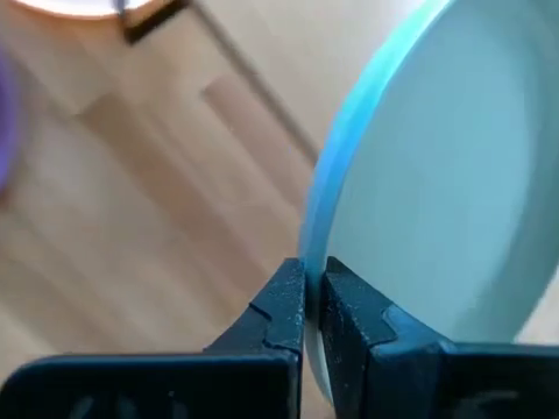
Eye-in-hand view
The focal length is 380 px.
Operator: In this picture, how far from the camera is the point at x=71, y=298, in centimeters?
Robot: approximately 29.3 cm
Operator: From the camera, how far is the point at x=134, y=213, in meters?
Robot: approximately 0.311 m
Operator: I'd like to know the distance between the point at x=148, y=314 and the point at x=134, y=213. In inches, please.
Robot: approximately 3.4 in
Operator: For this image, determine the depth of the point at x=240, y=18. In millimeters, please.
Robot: approximately 349 mm
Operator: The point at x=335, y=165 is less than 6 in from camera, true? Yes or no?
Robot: yes
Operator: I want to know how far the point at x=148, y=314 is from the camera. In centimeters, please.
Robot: approximately 31.5 cm
